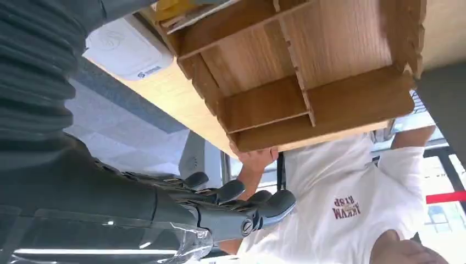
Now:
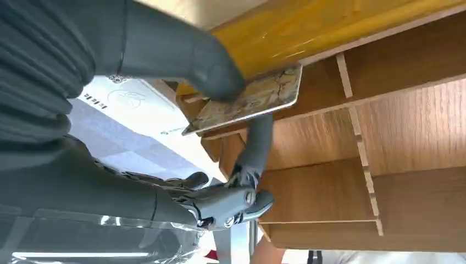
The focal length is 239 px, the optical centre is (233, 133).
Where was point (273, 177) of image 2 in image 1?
[236, 101]
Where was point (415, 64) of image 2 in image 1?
out of view
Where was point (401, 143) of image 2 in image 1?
[324, 58]
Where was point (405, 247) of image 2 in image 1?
[329, 130]
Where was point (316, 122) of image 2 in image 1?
[263, 46]
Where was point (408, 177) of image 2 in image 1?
[332, 86]
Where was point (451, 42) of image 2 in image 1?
out of view
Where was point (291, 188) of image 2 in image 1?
[250, 104]
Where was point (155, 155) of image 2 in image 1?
[123, 134]
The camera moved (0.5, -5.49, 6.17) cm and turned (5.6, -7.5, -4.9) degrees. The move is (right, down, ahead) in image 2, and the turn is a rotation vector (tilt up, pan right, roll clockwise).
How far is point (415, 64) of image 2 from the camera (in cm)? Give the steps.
In image 1: out of view, so can't triangulate
Estimated depth: about 11.9 cm
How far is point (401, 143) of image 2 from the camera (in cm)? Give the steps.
In image 1: (324, 58)
Lens distortion: small
Corrected for the turn = (324, 58) rotated by (-5.6, 7.5, 4.9) degrees = (365, 89)
Shift in y = 89 - 143 = -54 px
Pixels from centre = 89 - 133 = -44 px
Depth = (focal length * move down - pixels from centre * move ahead) / shift = (239 * (-5.49) - (-44) * 6.17) / (-54) = (-1312.11 - (-271.48)) / (-54) = -1040.63 / (-54) = 19.3 cm
